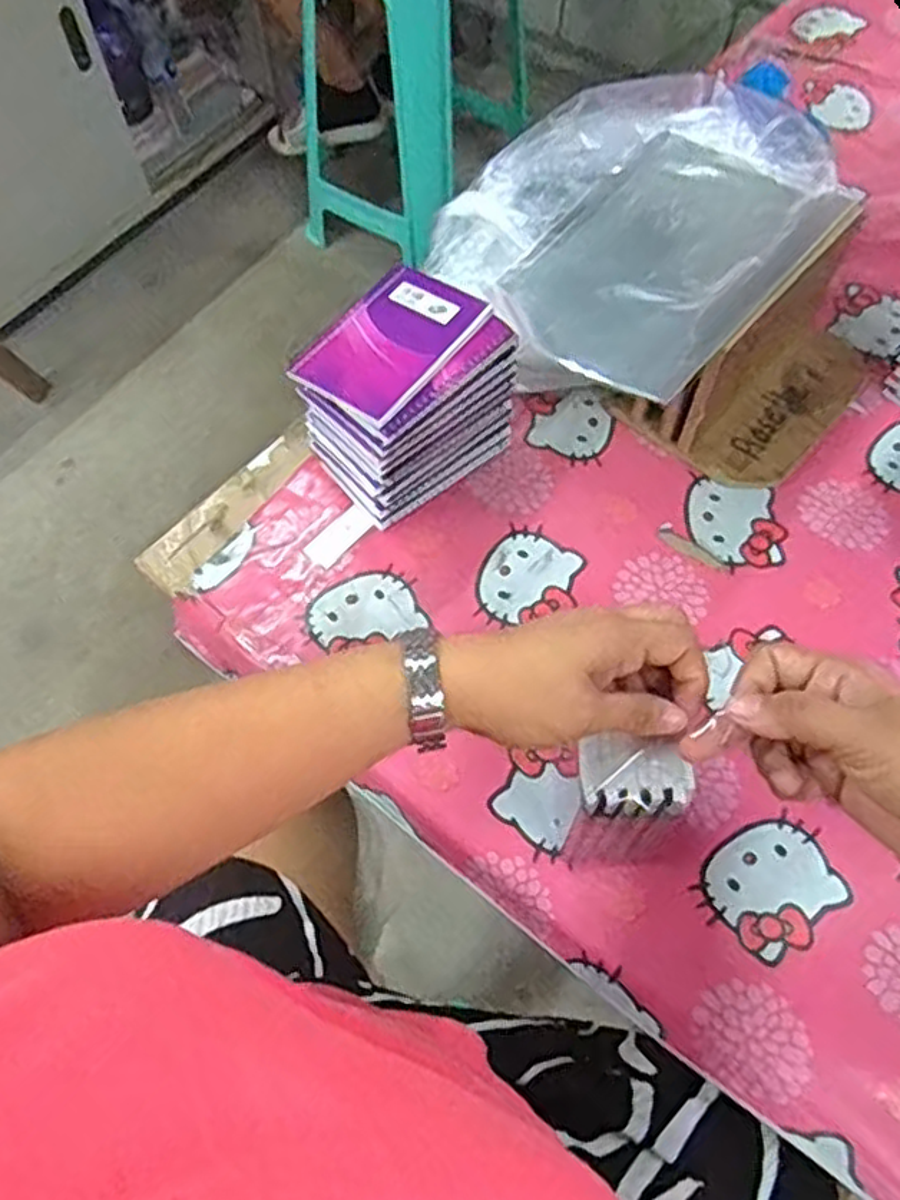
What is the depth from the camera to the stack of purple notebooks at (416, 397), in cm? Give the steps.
Edges: (326, 473), (499, 318)
Real span parallel to the image plane ≈ 17.4 cm
Span in the image = √((499 - 326)² + (473 - 318)²) = 232 px
Focal length ≈ 850 px
Distance = focal length · real span / span in the image = 850 · 17.4 / 232 = 63.7 cm
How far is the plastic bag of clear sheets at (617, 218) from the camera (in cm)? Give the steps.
Edges: (522, 390), (803, 112)
Real span parallel to the image plane ≈ 30.7 cm
Span in the image = √((803 - 522)² + (390 - 112)²) = 395 px
Distance = focal length · real span / span in the image = 850 · 30.7 / 395 = 66.1 cm
